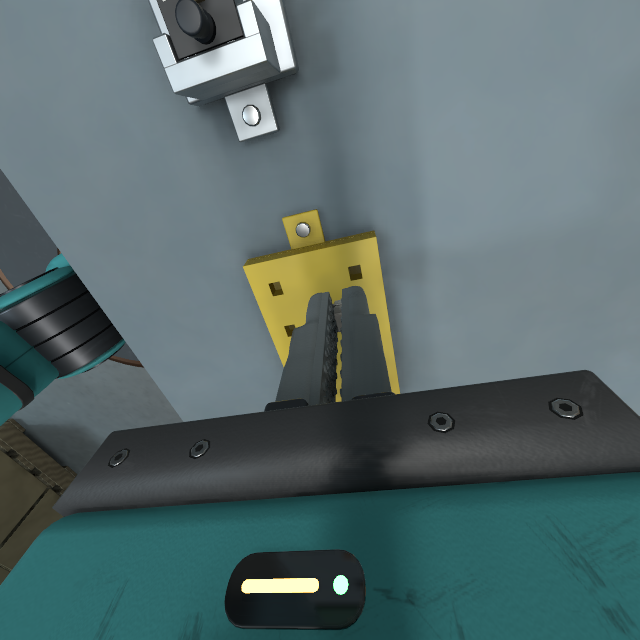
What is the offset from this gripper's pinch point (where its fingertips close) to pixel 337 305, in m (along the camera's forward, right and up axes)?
(0.001, -0.001, 0.001)

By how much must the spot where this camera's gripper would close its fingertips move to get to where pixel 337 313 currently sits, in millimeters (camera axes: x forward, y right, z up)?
(-7, -2, -4)

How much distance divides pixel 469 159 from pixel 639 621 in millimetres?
195

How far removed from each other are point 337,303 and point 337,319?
11 millimetres

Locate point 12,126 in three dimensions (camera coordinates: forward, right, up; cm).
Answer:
(17.8, -18.3, 11.5)

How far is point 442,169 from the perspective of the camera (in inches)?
6.93

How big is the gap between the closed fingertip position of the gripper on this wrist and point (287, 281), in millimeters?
65

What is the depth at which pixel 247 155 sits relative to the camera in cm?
17.8

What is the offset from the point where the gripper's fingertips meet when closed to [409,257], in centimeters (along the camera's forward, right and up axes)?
(5.3, 5.1, 3.6)

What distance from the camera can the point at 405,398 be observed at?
6.3 cm

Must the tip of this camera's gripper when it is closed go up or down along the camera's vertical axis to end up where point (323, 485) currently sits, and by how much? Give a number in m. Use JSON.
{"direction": "down", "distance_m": 0.035}

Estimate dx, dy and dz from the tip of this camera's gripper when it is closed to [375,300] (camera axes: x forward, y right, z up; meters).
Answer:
(0.057, 0.029, 0.007)

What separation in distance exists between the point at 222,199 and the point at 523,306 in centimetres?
22.4

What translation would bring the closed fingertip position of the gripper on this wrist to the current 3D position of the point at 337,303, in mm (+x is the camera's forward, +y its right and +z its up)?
(1, -1, 2)

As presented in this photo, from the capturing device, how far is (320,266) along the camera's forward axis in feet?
0.650

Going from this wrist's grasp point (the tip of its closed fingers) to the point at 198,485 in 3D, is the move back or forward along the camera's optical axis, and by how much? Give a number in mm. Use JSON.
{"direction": "back", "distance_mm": 95}

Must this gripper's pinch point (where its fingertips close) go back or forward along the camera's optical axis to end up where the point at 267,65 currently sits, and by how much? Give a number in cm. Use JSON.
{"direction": "back", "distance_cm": 2.6}

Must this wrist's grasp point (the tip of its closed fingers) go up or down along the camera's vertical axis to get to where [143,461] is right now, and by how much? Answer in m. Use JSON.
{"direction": "down", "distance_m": 0.038}

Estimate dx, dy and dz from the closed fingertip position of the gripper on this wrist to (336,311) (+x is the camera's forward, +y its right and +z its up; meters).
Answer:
(-0.005, -0.002, -0.003)

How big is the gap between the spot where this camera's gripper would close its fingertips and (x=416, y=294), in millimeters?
92
